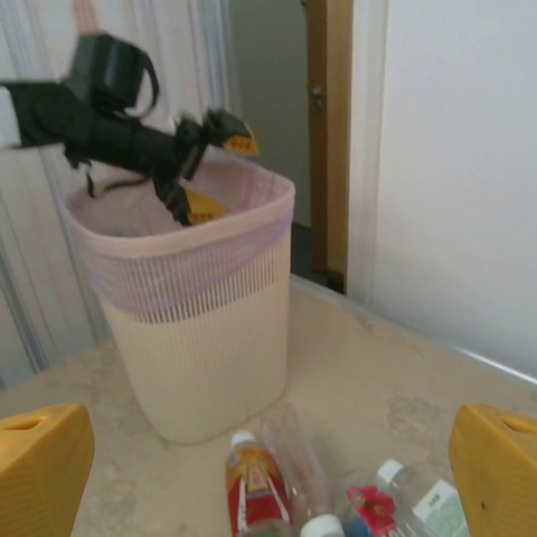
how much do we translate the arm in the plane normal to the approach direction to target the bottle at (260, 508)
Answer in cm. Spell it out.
left one centimetre, down thirty-two centimetres
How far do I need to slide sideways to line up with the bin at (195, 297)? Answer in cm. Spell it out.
left eight centimetres
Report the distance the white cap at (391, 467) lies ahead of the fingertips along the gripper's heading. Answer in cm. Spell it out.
twenty-six centimetres
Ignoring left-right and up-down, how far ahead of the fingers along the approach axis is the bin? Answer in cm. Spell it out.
thirty-one centimetres
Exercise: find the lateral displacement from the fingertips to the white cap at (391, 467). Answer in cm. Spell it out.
right thirteen centimetres
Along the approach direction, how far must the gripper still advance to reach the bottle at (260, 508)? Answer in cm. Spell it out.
twenty centimetres
